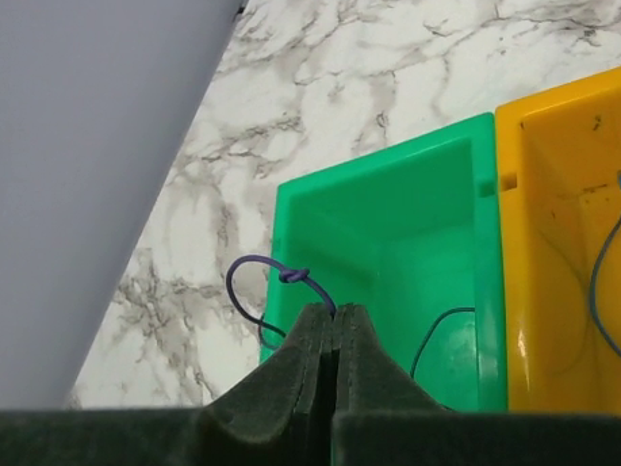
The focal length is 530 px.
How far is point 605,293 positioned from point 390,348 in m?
0.116

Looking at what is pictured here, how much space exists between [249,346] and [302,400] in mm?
302

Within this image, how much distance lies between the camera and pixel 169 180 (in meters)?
0.540

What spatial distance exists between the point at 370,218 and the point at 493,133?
96 mm

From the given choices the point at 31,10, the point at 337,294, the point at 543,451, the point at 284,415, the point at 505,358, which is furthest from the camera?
the point at 31,10

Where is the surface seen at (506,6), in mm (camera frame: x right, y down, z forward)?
(123, -142, 325)

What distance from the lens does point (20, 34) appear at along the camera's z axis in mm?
501

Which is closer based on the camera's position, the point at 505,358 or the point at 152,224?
the point at 505,358

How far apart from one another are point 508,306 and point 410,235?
13.1cm

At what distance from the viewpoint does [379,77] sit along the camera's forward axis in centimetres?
38.2

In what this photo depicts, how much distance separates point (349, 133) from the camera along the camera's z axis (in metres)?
0.383

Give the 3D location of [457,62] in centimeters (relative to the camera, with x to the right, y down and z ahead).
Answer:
(9.4, -10.9, 33.6)

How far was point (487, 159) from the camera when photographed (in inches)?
7.93

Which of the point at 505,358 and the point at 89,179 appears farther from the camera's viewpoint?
the point at 89,179

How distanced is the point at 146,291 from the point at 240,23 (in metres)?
0.283

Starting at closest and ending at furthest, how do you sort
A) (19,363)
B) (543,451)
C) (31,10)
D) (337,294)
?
(543,451)
(337,294)
(31,10)
(19,363)

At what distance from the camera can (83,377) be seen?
52.4cm

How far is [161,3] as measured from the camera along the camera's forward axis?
571mm

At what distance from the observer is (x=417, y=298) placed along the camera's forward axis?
291mm

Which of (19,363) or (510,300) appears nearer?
(510,300)

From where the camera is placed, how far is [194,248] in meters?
0.467

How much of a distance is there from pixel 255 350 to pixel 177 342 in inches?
3.73

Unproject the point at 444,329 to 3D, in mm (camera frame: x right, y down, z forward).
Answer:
(71, 51, 273)
